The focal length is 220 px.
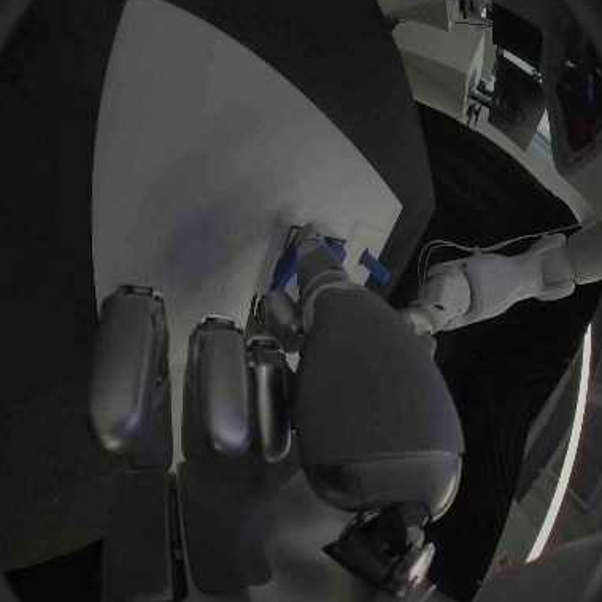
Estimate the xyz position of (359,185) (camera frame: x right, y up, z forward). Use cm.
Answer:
(6.9, 10.8, 23.2)

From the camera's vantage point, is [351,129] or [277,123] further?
[351,129]

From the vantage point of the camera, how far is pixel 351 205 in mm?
240

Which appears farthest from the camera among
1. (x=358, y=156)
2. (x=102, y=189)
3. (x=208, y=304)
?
(x=358, y=156)

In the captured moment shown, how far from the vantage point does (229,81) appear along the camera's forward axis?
8.9 cm

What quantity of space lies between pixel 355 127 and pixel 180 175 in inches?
6.51

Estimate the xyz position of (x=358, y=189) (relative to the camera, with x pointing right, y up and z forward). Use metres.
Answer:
(0.068, 0.104, 0.235)

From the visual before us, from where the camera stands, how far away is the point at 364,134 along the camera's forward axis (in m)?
0.196

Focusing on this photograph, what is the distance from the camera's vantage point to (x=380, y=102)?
18.7 centimetres

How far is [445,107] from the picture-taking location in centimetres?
112.5

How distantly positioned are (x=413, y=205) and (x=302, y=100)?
40.5 centimetres

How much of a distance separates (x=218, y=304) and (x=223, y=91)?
0.407ft

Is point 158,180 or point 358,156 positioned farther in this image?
point 358,156

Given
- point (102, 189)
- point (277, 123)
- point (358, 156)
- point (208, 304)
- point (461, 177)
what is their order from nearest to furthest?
1. point (102, 189)
2. point (277, 123)
3. point (208, 304)
4. point (358, 156)
5. point (461, 177)

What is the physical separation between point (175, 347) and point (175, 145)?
12.0cm

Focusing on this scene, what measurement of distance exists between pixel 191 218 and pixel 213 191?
19 millimetres

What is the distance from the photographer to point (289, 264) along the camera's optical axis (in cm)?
18.0

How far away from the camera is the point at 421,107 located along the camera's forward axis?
43.84 inches

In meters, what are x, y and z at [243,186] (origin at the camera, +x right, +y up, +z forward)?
(-0.037, 0.061, 0.132)

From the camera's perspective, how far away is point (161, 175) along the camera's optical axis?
89 mm

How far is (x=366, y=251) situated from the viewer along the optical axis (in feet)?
0.996

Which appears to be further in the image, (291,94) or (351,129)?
(351,129)

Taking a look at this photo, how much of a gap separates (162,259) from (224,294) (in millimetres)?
62
